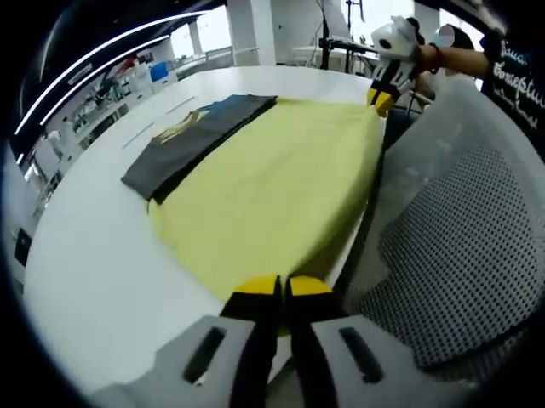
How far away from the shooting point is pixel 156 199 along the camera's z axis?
0.21m

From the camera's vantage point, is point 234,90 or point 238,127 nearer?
point 238,127

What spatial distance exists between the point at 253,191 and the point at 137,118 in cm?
71.8

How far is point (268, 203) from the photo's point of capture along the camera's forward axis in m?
0.18

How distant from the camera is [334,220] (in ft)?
0.48

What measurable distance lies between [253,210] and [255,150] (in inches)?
4.05

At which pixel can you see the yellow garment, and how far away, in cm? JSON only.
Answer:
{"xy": [272, 183], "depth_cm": 19.3}

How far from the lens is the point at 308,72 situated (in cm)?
56.1

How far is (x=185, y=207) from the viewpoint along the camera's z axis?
0.19 m

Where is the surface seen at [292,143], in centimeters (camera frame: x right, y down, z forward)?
(1.6, -8.0, 23.9)

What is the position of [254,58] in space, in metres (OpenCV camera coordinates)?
(-0.597, -3.226, 3.067)

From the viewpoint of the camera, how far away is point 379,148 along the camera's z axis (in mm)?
209

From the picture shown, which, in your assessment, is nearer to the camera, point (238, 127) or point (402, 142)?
point (402, 142)

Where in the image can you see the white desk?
(85,246)

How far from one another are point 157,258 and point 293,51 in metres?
2.49

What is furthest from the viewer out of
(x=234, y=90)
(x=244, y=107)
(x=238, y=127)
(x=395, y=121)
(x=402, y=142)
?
(x=395, y=121)

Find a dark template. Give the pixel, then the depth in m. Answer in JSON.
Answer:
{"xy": [191, 136], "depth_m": 0.294}

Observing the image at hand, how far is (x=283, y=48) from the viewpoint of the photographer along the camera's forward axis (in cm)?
354.2

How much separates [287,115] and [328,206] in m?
0.22

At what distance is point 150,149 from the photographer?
0.29 m
